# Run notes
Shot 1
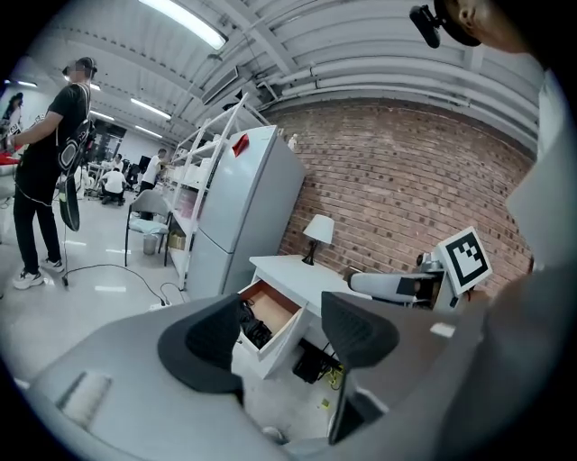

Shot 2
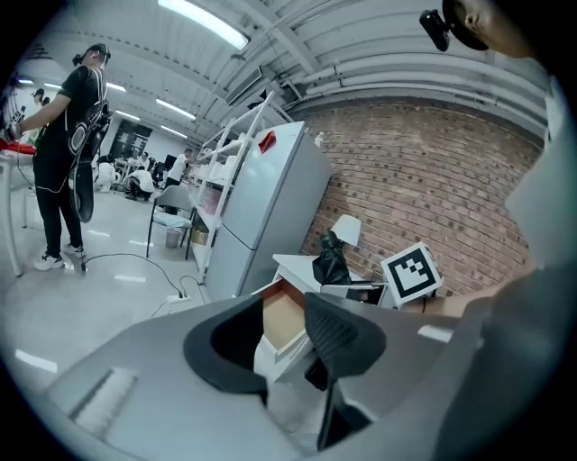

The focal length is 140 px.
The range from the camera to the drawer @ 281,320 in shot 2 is five hundred ninety-four millimetres.
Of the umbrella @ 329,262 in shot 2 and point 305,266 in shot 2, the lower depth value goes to the umbrella @ 329,262 in shot 2.
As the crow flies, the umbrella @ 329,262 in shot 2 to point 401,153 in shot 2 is one thousand two hundred twenty-nine millimetres.
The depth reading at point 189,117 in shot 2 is two thousand six hundred eleven millimetres.
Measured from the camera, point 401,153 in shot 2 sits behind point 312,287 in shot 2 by three hundred twenty-three millimetres.
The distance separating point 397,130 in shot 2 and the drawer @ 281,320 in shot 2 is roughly one thousand six hundred ninety-four millimetres.
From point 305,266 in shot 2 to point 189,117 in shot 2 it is four thousand six hundred eighty-eight millimetres.
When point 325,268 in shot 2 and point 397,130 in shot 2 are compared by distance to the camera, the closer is point 325,268 in shot 2.
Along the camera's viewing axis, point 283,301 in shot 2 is seven hundred five millimetres out.
